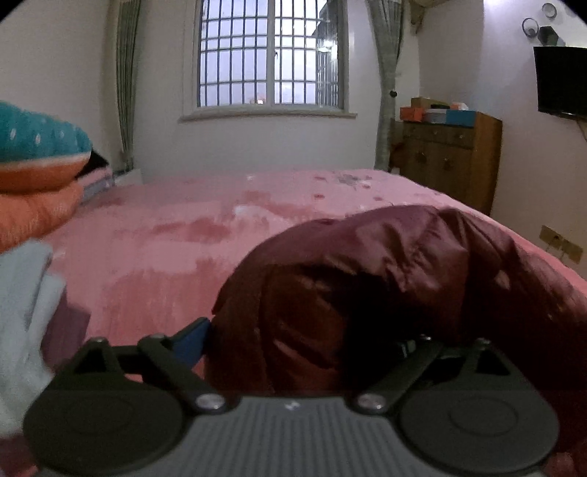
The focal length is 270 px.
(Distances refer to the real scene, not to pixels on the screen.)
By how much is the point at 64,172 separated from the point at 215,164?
160.2 cm

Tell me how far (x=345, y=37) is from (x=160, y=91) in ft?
5.45

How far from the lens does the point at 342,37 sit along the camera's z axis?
71.35 inches

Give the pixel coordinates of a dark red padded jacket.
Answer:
[385,279]

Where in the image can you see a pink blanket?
(176, 257)

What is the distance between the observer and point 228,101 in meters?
2.09

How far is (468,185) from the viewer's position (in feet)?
4.43

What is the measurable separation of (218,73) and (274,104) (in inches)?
23.89

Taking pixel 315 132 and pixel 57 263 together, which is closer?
pixel 57 263

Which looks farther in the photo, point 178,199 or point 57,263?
point 178,199

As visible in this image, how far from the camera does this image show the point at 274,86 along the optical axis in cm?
207.0

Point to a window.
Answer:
(272, 55)

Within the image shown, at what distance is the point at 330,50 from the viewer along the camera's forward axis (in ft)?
6.31

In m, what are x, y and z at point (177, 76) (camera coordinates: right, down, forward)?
(-0.958, -1.504, 1.792)

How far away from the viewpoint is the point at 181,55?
1715mm

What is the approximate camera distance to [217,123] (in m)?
2.01

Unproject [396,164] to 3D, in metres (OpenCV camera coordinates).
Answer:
(0.904, -0.784, 2.151)

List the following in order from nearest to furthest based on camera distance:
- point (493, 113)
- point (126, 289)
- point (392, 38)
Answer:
point (126, 289)
point (493, 113)
point (392, 38)

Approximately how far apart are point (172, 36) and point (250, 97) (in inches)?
37.43

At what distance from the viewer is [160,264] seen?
0.47 meters
